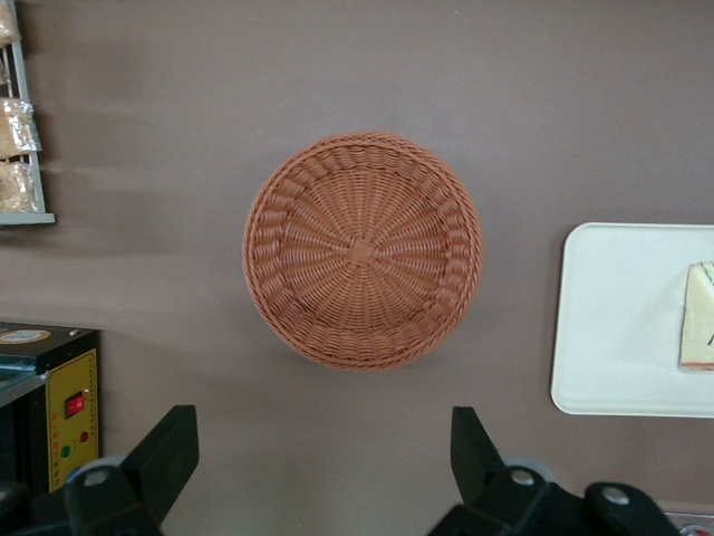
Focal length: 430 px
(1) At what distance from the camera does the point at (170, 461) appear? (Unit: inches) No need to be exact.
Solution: 5 inches
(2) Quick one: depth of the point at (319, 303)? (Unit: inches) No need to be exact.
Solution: 23 inches
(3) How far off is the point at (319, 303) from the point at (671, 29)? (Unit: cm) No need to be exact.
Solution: 56 centimeters
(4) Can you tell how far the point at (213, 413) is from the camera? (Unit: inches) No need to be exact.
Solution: 25 inches
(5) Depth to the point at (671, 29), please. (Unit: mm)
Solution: 538 millimeters
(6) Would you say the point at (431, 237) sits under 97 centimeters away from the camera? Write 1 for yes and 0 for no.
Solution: 1
